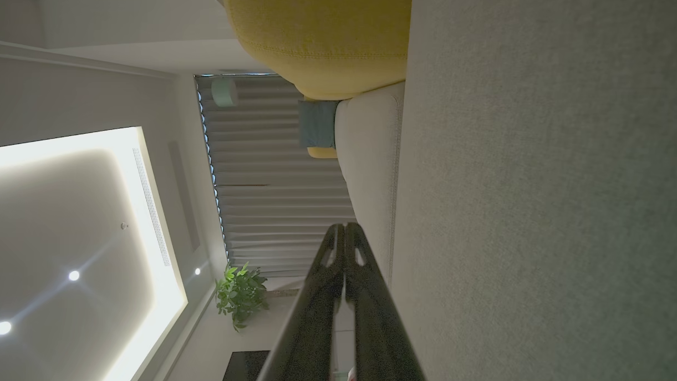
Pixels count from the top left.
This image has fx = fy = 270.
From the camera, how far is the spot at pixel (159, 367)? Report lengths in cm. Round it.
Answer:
approx. 278 cm
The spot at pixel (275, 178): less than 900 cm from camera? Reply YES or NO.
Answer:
YES
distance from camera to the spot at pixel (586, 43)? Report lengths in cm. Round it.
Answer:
approx. 11 cm
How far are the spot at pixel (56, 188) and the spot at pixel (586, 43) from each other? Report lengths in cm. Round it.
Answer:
approx. 280 cm
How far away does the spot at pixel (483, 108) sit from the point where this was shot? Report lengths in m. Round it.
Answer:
approx. 0.19 m
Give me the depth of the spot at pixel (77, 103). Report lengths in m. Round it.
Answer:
approx. 2.17 m
